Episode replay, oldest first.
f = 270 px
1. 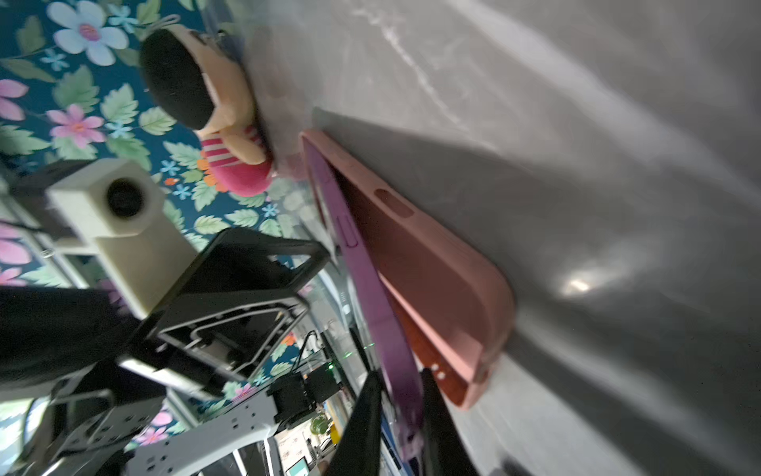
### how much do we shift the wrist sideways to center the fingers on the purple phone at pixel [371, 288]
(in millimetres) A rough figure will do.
left by 7 millimeters

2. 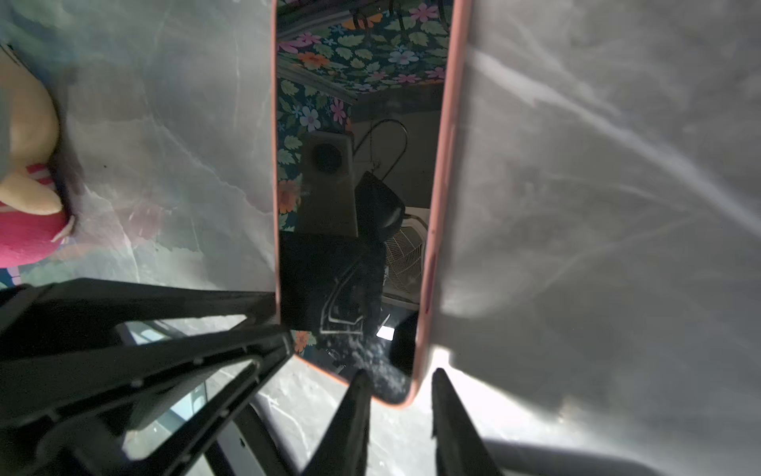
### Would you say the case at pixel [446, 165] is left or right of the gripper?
right

